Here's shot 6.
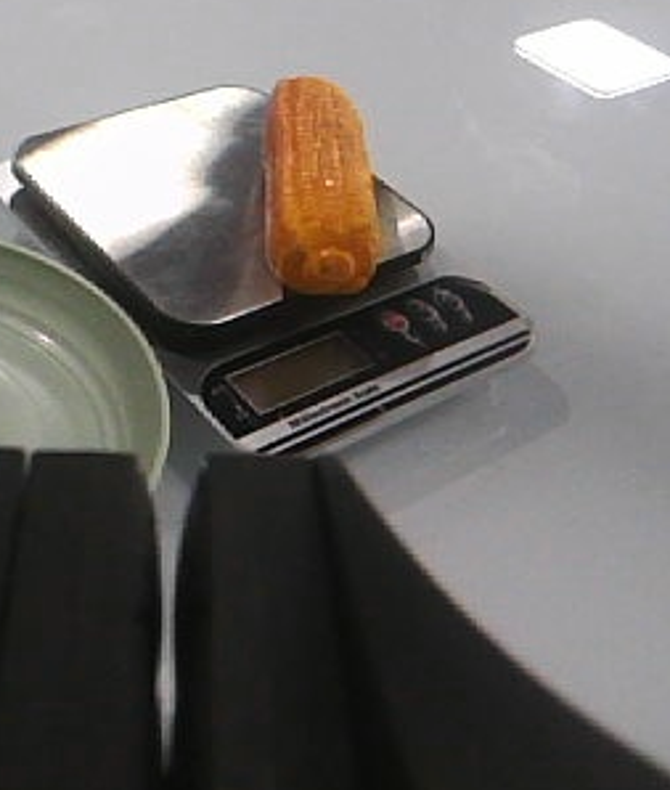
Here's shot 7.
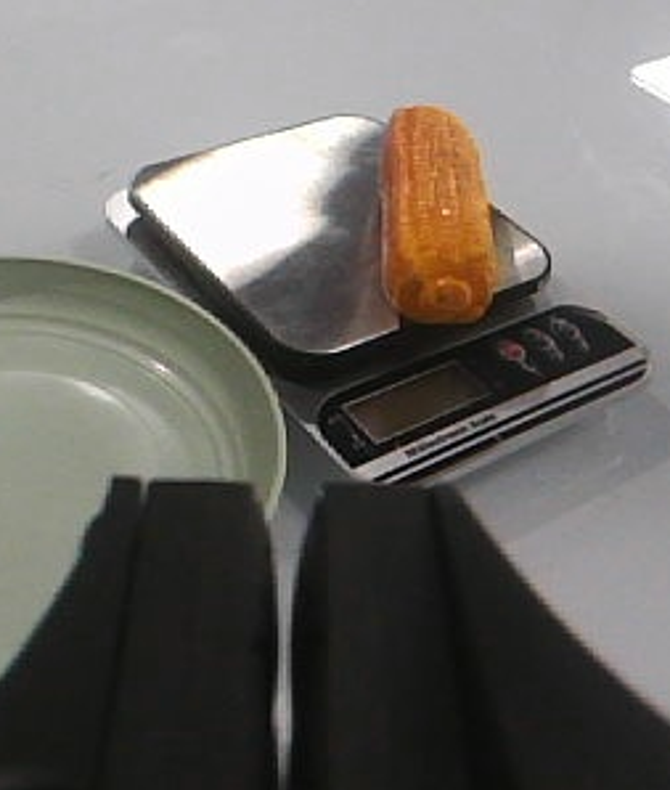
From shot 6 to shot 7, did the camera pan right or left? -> left
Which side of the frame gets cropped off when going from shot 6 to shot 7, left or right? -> right
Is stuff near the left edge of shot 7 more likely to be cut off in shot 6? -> yes
